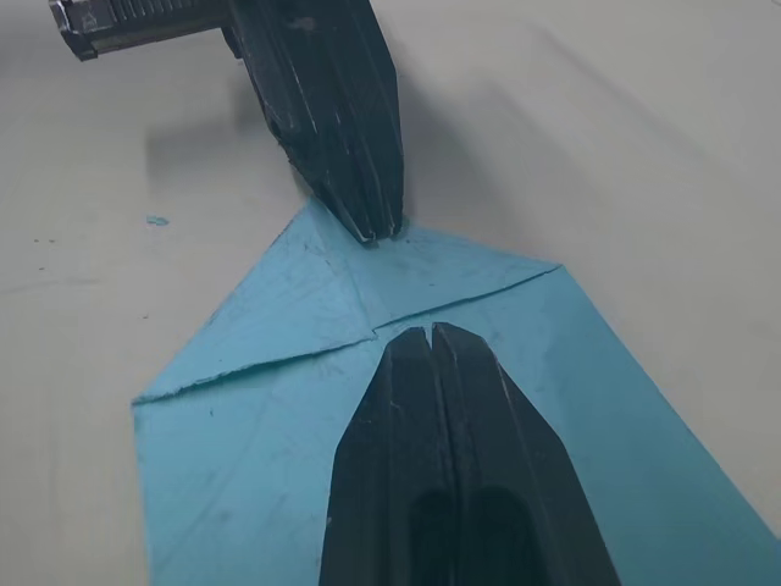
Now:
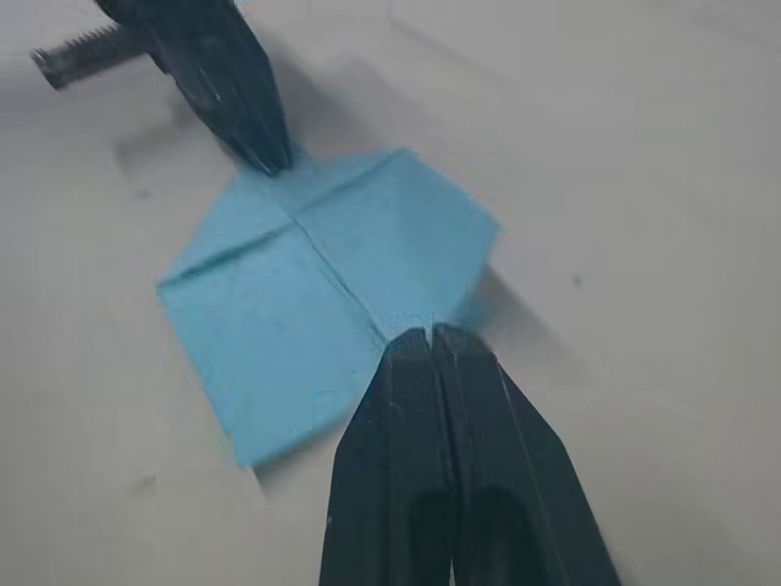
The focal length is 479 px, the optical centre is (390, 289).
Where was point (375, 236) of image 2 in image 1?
hidden
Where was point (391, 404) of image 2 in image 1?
on the gripper
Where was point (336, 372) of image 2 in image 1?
out of view
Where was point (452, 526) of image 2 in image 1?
on the gripper
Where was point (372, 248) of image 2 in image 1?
hidden
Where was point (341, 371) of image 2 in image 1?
out of view
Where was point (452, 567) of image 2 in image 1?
on the gripper
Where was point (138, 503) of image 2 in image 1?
out of view
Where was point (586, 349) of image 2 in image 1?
out of view
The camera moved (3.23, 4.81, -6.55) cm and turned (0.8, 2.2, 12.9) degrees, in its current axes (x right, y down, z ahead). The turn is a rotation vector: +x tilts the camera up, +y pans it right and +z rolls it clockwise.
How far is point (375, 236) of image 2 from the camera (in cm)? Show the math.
Match in image 1: hidden, so can't triangulate
Depth by eye ~ 15.1 cm
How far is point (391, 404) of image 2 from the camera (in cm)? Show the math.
Match in image 1: it moves with the camera, so can't triangulate
Depth by eye ~ 6.8 cm
